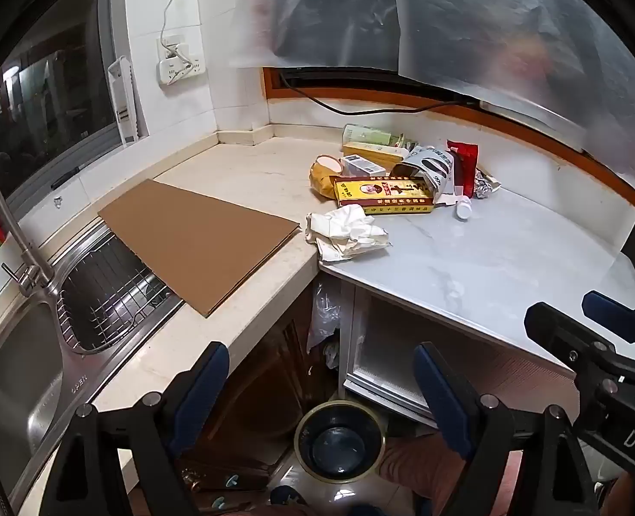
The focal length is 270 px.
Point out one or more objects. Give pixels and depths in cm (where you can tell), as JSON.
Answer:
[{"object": "flat yellow-and-red box", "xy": [385, 194], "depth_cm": 35.8}, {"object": "torn grey-white carton", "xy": [426, 169], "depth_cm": 34.2}, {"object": "barcode", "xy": [361, 164], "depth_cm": 42.4}, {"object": "wire rack", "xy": [108, 298]}, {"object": "beige counter", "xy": [249, 172], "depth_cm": 51.7}, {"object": "sink", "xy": [26, 371]}]

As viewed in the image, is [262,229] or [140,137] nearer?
[262,229]

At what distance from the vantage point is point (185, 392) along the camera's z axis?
2.77 inches

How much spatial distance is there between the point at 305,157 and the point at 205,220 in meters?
0.287

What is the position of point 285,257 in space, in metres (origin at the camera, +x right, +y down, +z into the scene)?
(-0.038, -0.001, 0.311)

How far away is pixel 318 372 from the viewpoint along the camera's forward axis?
564mm

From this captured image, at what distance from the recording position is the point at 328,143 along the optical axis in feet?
2.039

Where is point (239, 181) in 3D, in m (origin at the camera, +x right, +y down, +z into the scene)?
(-0.151, -0.150, 0.486)

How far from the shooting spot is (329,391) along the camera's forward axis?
0.706 metres

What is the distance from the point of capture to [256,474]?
47.9 centimetres

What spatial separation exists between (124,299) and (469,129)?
2.197 ft

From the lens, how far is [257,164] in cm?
54.8

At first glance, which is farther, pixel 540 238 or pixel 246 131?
pixel 246 131

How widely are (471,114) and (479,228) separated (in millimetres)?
255

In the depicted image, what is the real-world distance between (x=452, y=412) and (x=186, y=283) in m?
0.288

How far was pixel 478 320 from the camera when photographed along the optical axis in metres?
0.231

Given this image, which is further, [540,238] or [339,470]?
[339,470]

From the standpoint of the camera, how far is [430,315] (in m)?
0.252
